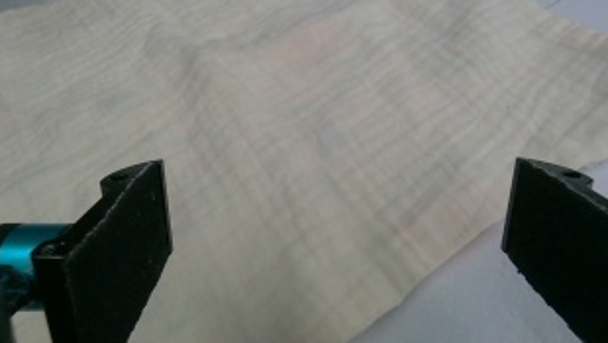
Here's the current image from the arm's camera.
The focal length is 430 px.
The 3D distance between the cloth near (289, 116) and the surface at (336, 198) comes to 51 mm.
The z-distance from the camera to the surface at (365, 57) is 218 mm.
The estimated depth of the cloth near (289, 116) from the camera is 200 mm.
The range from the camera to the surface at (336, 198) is 172 mm.
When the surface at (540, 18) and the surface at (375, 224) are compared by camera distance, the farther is the surface at (540, 18).
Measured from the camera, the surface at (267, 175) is 182 mm away.
